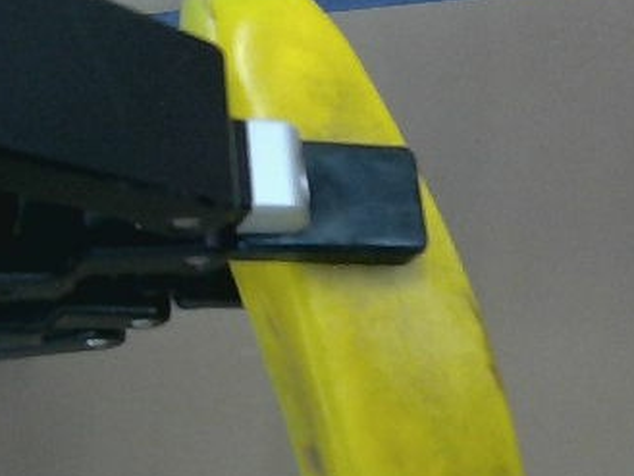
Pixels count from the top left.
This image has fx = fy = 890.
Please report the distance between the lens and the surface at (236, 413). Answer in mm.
Approximately 424 millimetres.

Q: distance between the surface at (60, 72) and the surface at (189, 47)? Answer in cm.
Roughly 2.7 centimetres.

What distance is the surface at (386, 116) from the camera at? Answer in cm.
Maybe 18.5 centimetres.

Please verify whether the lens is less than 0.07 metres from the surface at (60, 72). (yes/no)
no

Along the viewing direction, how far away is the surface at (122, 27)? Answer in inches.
The surface at (122, 27) sits about 5.5 inches away.

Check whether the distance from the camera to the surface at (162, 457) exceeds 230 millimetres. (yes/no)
yes

